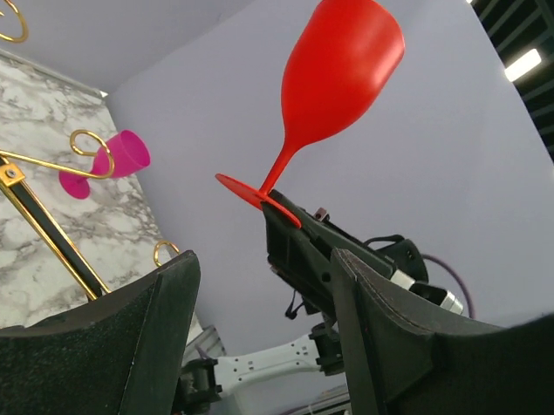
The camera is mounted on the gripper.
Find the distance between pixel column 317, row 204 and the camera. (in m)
0.863 metres
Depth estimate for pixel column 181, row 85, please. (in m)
0.963 metres
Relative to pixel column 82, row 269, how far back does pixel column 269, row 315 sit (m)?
0.624 metres
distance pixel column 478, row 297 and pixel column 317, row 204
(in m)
0.432 metres
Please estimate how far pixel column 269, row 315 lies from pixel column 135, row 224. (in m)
0.418 metres
